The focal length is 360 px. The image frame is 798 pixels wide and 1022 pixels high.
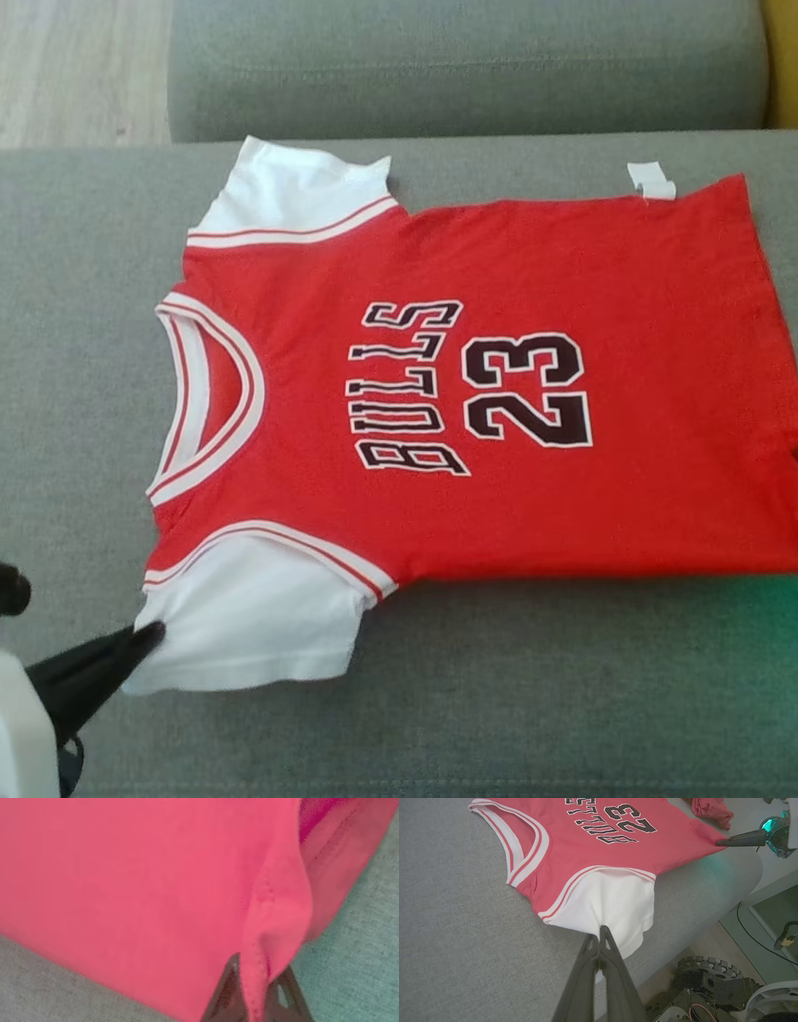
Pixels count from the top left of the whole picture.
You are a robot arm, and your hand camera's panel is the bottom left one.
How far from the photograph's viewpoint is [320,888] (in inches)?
4.70

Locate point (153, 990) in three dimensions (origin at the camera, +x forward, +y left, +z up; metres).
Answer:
(0.143, 0.017, -0.032)

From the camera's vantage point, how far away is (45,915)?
0.162 meters

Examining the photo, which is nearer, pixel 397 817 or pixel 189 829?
pixel 397 817

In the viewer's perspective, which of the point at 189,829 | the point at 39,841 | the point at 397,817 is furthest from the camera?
the point at 39,841

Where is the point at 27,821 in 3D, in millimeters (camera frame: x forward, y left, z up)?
(167, 72, 37)

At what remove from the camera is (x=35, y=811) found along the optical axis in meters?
0.166

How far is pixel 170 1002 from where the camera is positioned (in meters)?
0.139

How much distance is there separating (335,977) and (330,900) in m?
0.028

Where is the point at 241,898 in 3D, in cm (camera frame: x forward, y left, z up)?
(12.8, -1.5, 0.4)

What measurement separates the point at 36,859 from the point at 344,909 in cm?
12.8

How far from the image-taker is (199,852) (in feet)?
0.454

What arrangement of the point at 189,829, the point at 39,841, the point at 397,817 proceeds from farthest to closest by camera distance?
the point at 39,841, the point at 189,829, the point at 397,817

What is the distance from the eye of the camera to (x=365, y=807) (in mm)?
120

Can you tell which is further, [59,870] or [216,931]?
[59,870]

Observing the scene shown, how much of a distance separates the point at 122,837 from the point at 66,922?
43 mm

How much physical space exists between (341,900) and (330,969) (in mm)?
25

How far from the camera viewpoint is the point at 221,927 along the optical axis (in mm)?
130

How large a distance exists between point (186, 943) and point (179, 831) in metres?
0.044

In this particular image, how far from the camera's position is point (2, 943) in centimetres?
17.9

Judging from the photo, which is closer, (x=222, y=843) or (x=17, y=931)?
(x=222, y=843)

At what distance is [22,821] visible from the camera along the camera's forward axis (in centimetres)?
16.8

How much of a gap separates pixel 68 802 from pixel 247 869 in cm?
8.4
